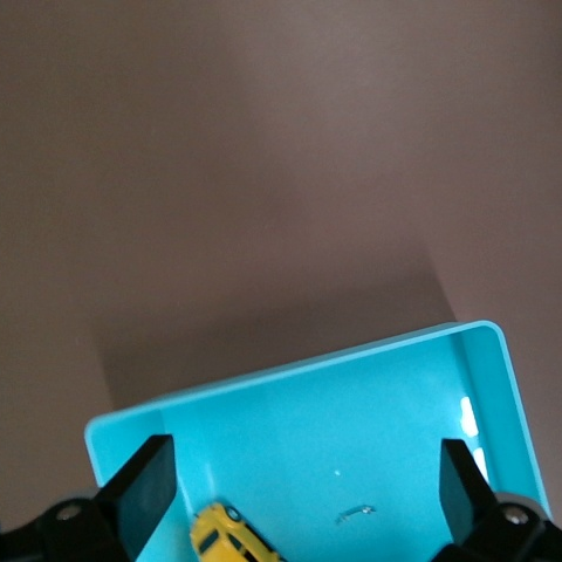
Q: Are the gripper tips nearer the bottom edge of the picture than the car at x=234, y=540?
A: no
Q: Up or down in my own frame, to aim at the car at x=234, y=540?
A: down
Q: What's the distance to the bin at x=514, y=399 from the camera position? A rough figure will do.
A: ~341 mm
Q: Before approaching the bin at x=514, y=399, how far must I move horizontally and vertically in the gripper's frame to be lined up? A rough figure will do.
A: right by 143 mm and down by 49 mm
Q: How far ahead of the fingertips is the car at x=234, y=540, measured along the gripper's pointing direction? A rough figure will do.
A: ~225 mm
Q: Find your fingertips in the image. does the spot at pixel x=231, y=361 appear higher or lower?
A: higher
